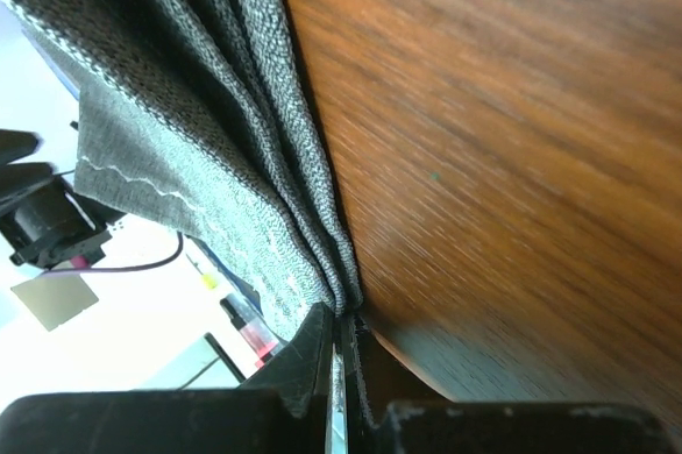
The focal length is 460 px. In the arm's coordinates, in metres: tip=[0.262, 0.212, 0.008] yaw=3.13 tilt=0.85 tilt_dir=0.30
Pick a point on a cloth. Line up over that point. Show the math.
Cloth: pixel (200, 143)
Spot straight below the gripper: (345, 306)
Gap right in the picture: about -0.028 m
Gap up in the picture: about 0.067 m
Picture right, in the arm's axes = (cos(yaw), sin(yaw)) = (cos(3.13), sin(3.13)) = (-1.000, 0.012)
Picture up, in the arm's axes = (-sin(yaw), cos(yaw)) = (-0.012, -1.000)
Move = gap right * picture right + gap up * picture up = -0.028 * (-1.000, 0.012) + 0.067 * (-0.012, -1.000) = (0.027, -0.067) m
Goal = tip + move = (0.262, 0.212) + (0.027, -0.067) = (0.289, 0.145) m
Length of the move = sqrt(0.027^2 + (-0.067)^2) = 0.072 m
Lined up already (within 0.02 m)? 0.072 >= 0.02, so no
